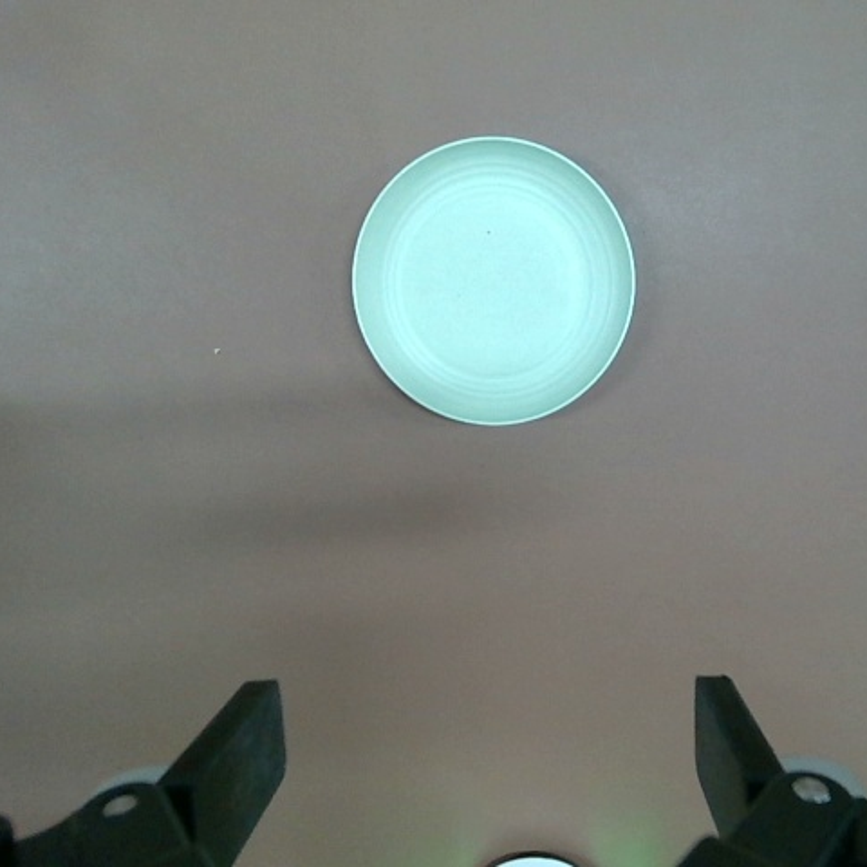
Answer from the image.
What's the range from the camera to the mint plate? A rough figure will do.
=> 0.57 m
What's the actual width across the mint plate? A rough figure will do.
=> 0.23 m
